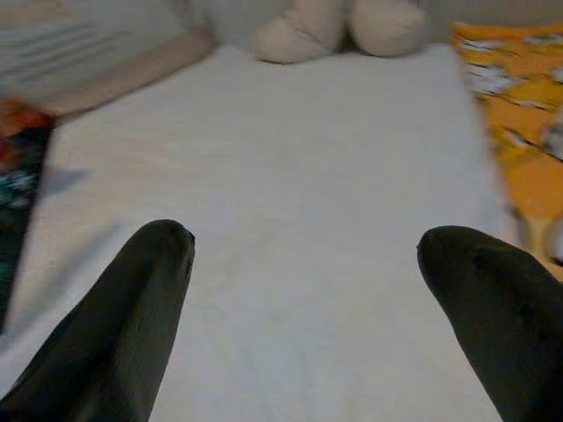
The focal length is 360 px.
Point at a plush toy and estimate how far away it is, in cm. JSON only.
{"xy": [388, 28], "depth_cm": 86.4}
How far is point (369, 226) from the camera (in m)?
0.38
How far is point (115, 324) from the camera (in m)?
0.06
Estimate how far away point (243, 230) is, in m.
0.40
